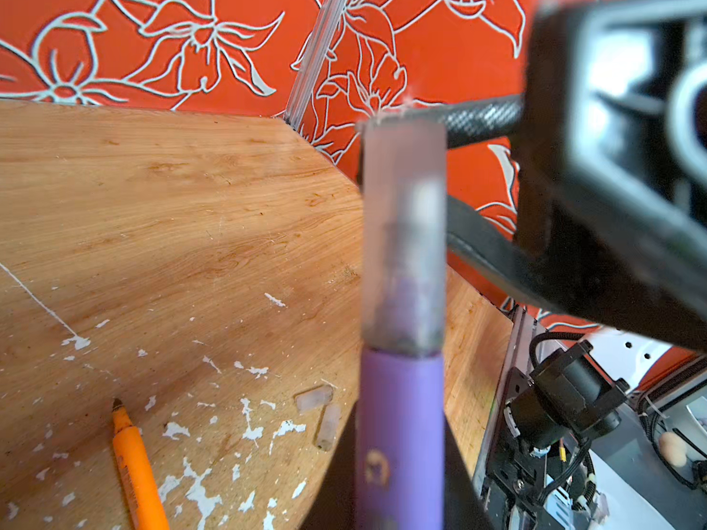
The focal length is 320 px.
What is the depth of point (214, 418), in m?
0.276
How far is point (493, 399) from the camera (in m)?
0.464
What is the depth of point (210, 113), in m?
0.694
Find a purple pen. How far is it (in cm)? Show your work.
Position in the image: (399, 411)
Opposite edges: (362, 323), (443, 324)
Size in the image = √((443 - 362)² + (324 - 323)²) = 81 px
True size ≈ 1.3 cm
Depth = focal length × true size / size in the image = 320 × 1.3 / 81 = 5.1 cm
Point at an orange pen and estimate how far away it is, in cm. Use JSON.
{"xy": [147, 511], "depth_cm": 20.9}
